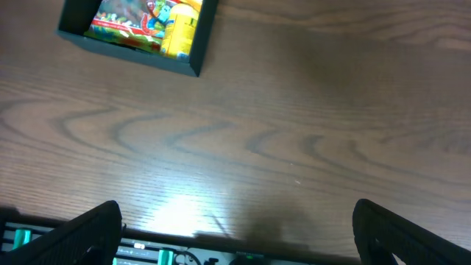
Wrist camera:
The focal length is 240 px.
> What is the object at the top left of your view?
It is a dark open box holding colourful packets.
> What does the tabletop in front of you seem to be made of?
Wood or wood-effect laminate
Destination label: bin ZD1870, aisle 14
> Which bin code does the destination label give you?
ZD1870
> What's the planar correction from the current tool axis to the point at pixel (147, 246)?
left by 0.141 m, then down by 0.261 m
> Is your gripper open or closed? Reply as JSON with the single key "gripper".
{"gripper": "open"}
